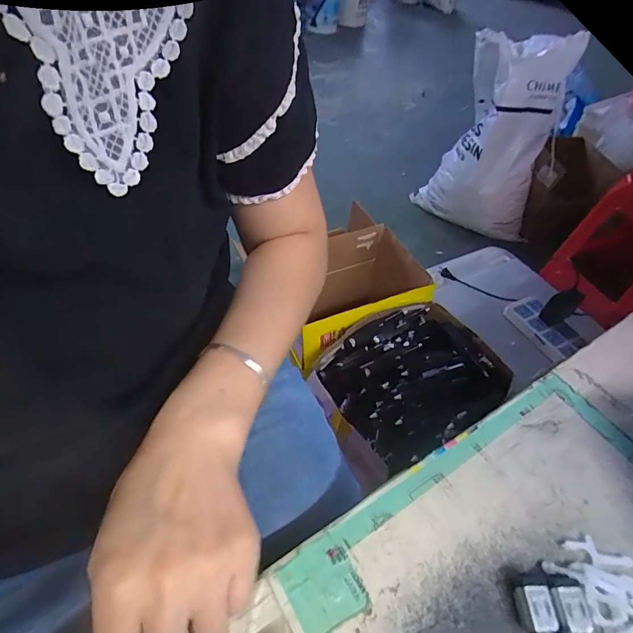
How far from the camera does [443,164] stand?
1.567m

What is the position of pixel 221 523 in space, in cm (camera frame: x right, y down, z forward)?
(-4.4, 9.7, 18.7)

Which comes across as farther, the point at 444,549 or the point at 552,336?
the point at 552,336

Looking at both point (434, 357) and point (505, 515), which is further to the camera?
point (434, 357)

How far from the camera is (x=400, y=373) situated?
66.5 centimetres

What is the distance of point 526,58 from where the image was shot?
127.9 centimetres

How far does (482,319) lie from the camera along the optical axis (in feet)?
3.136

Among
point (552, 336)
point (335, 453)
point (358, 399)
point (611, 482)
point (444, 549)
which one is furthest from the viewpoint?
point (552, 336)

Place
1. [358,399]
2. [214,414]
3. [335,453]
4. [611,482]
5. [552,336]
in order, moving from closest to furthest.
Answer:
[214,414], [611,482], [335,453], [358,399], [552,336]

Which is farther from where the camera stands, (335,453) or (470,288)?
(470,288)

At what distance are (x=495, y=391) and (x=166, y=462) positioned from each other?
0.558 m

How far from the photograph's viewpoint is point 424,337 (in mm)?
710

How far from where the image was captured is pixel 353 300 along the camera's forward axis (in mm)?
1096

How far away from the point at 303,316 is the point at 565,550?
9.13 inches

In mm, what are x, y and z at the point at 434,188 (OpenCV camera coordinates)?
(479, -518, 1618)

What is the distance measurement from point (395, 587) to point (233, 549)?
11.3 cm

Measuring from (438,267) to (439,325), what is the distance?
285mm

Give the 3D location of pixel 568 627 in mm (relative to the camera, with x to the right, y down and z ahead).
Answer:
(136, 168, 216)

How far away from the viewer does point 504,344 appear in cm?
90.5

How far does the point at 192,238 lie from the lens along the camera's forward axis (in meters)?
0.226

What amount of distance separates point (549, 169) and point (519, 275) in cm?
67.3

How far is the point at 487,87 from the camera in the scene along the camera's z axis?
4.137ft

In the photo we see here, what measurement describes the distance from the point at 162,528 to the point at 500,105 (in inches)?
61.08
